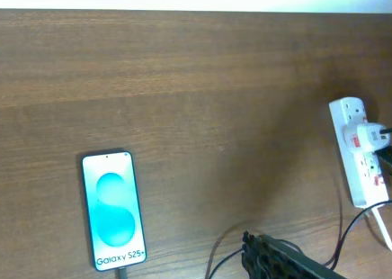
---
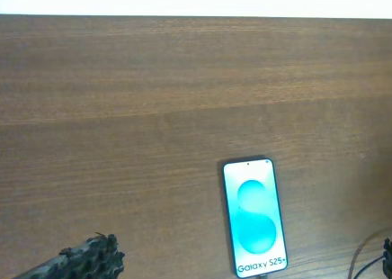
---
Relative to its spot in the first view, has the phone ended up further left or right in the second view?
right
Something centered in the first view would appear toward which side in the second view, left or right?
right
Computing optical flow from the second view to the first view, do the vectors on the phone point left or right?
left
